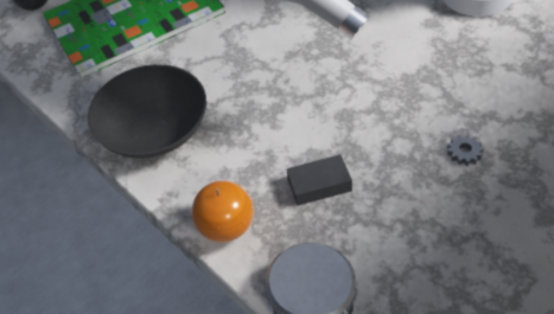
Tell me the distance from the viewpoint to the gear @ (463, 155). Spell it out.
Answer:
thirty-one inches
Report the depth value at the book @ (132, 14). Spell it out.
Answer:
thirty-nine inches
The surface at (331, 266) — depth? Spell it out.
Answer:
twenty-seven inches
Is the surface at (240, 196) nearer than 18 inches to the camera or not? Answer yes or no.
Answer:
no
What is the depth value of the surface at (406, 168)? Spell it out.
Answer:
thirty-two inches
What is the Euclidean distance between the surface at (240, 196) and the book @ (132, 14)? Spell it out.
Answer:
fifteen inches
